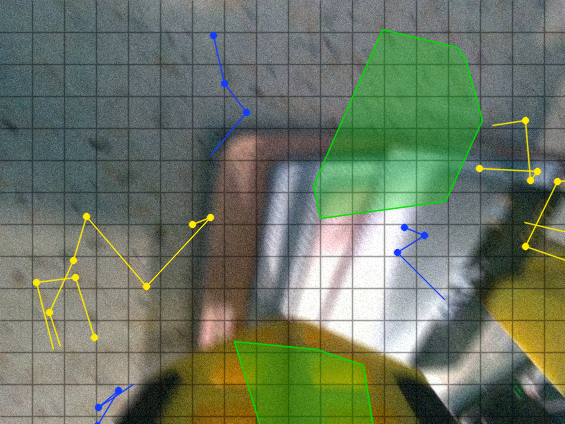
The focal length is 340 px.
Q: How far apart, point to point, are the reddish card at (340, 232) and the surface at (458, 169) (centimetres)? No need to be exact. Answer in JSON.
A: {"value_cm": 4}
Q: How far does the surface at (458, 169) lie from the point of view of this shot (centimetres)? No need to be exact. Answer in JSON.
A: {"value_cm": 9}
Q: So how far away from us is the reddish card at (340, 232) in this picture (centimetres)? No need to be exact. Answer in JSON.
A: {"value_cm": 9}
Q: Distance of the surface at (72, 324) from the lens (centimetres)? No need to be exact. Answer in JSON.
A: {"value_cm": 7}
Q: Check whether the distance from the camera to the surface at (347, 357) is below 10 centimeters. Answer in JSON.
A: {"value": true}
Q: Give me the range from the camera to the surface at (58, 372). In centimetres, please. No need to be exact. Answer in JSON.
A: {"value_cm": 8}
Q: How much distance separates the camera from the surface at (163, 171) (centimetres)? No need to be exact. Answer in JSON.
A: {"value_cm": 7}
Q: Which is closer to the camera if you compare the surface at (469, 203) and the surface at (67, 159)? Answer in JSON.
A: {"value": "surface at (67, 159)"}
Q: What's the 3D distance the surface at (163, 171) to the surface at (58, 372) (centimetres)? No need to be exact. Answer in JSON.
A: {"value_cm": 5}
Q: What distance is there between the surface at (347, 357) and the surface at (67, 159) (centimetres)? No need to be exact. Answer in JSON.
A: {"value_cm": 6}
